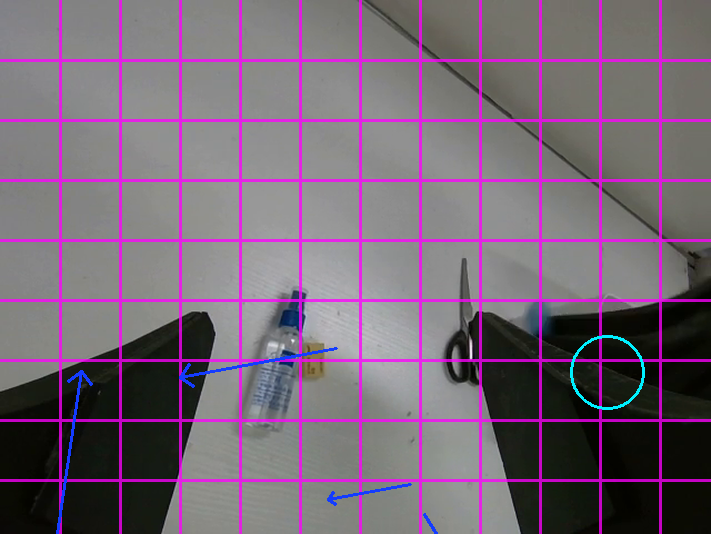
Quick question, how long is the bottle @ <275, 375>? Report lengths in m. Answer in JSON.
{"value_m": 0.126}
